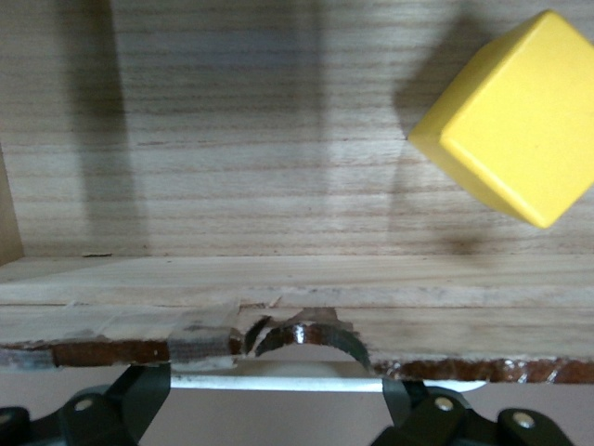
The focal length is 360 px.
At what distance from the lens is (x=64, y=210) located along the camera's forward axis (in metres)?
0.179

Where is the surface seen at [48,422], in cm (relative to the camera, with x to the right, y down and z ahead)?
(-7.2, 5.6, 10.3)

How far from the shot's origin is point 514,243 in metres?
0.172

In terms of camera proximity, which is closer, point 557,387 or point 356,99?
point 356,99

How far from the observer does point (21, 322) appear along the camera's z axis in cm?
11.2

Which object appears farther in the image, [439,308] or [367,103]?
[367,103]

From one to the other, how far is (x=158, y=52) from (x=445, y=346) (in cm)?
16.6

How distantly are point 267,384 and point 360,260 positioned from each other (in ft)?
0.241

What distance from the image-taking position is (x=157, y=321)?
4.33 inches

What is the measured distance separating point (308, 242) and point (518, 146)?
0.096 meters

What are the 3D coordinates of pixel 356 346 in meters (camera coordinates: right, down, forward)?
(0.016, 0.034, 0.104)

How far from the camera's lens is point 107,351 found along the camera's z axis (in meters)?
0.100

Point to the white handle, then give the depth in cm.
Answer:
(324, 380), 16.8 cm

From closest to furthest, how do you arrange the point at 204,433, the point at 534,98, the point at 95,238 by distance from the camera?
the point at 534,98 < the point at 95,238 < the point at 204,433

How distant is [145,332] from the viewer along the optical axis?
104 mm

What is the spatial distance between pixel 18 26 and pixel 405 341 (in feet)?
0.681

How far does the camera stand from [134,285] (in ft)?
0.466

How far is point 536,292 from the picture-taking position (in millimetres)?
136
